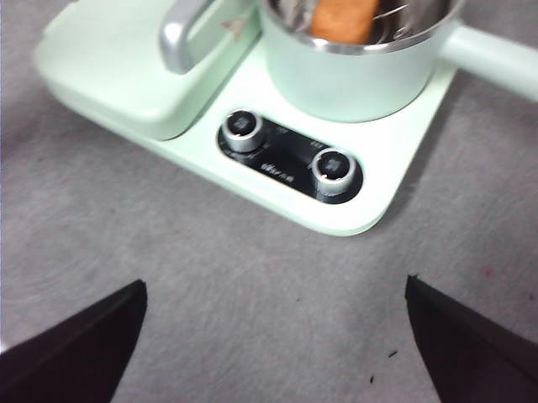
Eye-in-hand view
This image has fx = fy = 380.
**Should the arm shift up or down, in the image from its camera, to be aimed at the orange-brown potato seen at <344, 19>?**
up

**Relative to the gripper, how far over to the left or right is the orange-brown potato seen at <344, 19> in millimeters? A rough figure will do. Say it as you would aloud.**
right by fifty-one millimetres

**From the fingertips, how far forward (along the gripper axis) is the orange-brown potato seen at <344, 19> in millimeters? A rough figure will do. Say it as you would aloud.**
two hundred twelve millimetres

